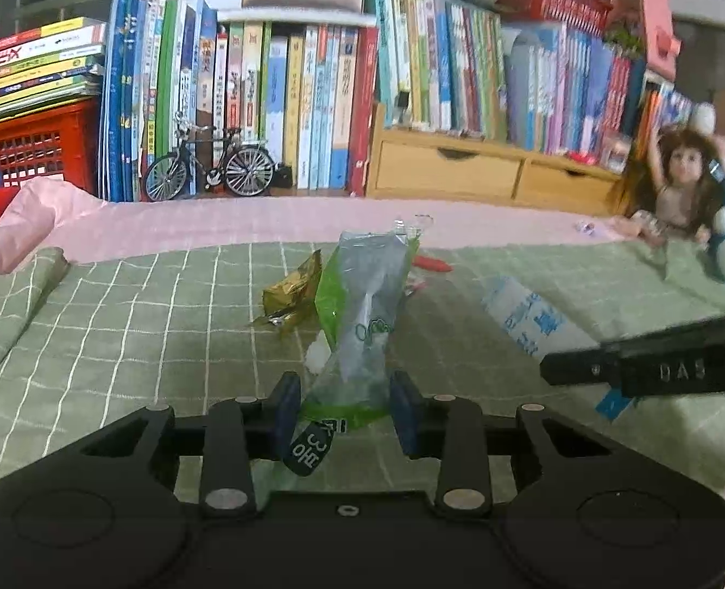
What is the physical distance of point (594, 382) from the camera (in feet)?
0.50

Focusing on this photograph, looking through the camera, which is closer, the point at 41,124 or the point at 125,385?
the point at 125,385

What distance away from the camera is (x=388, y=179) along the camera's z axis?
0.54 metres

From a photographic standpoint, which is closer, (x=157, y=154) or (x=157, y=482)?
(x=157, y=482)

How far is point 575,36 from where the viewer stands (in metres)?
0.50

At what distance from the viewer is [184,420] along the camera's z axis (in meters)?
0.09

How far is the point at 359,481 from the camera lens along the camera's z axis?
7.23 inches

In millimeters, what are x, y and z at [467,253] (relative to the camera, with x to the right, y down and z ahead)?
(110, -43, 415)

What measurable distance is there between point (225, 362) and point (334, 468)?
0.10 metres

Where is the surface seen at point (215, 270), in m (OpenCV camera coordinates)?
(-0.122, -0.020, 0.324)

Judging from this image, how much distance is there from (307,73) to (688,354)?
50.2 cm

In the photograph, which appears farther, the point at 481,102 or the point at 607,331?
the point at 481,102

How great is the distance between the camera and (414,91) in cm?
53.4

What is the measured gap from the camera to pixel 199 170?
1.542 ft

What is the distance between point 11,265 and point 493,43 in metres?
0.69

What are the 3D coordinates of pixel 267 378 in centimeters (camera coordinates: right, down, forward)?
(-5.6, 5.0, 23.3)

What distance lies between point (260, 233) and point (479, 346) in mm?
241

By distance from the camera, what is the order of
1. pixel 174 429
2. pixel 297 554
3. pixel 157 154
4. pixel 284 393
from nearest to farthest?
pixel 297 554 → pixel 174 429 → pixel 284 393 → pixel 157 154

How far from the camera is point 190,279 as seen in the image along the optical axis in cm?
30.7

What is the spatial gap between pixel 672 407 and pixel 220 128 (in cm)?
56.0

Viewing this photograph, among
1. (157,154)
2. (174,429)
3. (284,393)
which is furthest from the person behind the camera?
(157,154)

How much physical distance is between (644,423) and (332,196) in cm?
44.6

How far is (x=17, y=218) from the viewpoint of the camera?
0.30 m
